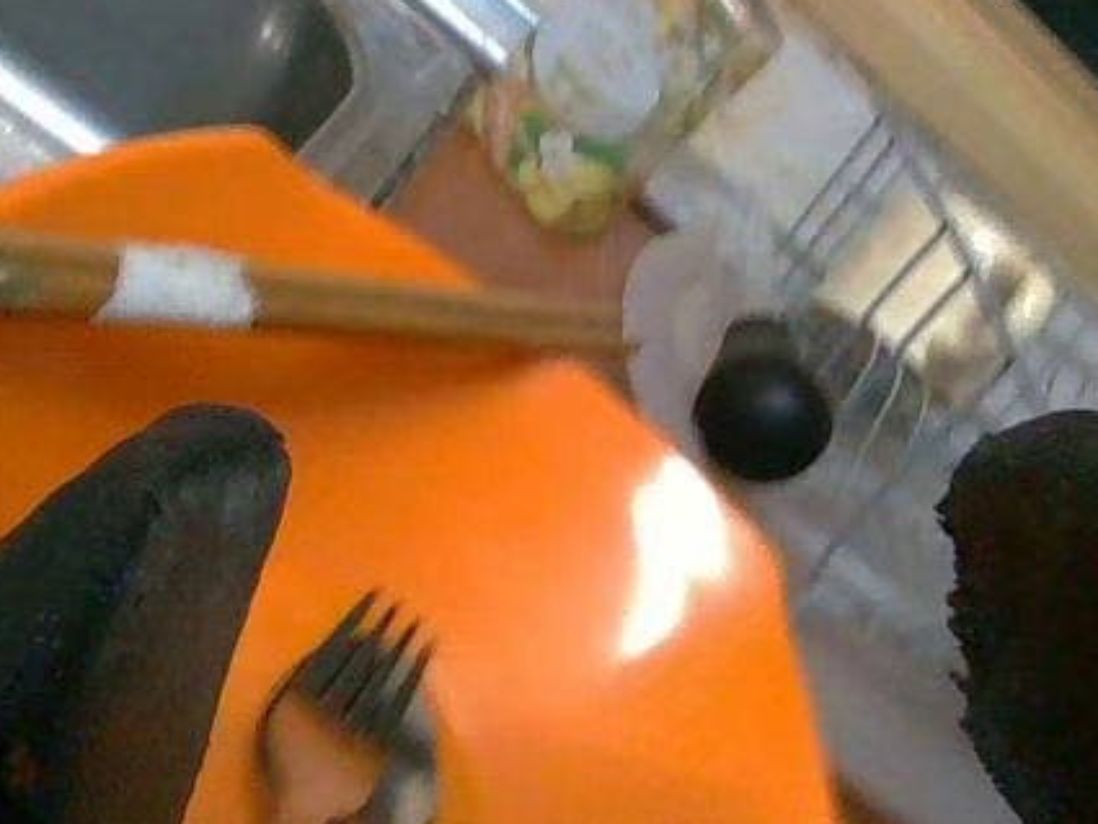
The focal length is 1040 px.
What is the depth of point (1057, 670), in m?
0.084
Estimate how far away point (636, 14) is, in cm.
40.8
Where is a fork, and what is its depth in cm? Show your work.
Position in the image: (329, 727)
Edges: (259, 759), (359, 808)
Size in pixels = √((359 − 259)² + (808 − 759)²) = 111 px
True size ≈ 2.1 cm
Distance from the camera = focal length × true size ÷ size in pixels = 1040 × 2.1 ÷ 111 = 19.7 cm
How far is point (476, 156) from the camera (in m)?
0.446
